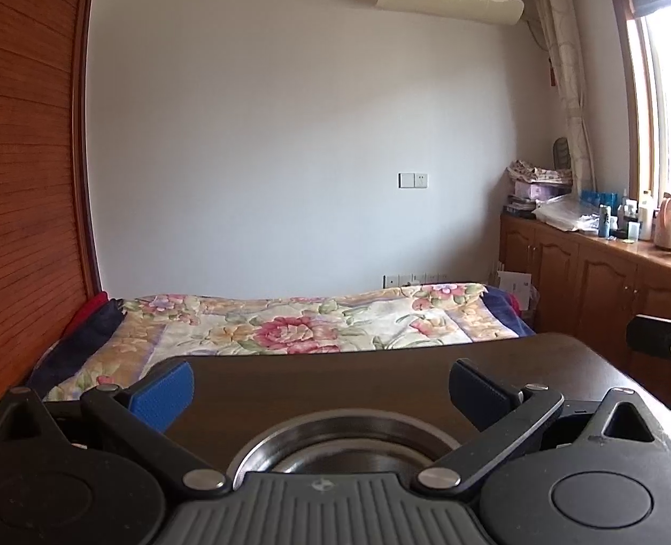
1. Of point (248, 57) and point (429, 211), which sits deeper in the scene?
Point (429, 211).
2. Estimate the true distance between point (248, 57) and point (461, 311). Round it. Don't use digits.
One hundred seventy-three centimetres.
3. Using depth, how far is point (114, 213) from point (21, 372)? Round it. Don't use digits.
One hundred fifty-five centimetres.
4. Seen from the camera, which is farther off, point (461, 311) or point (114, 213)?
Point (114, 213).
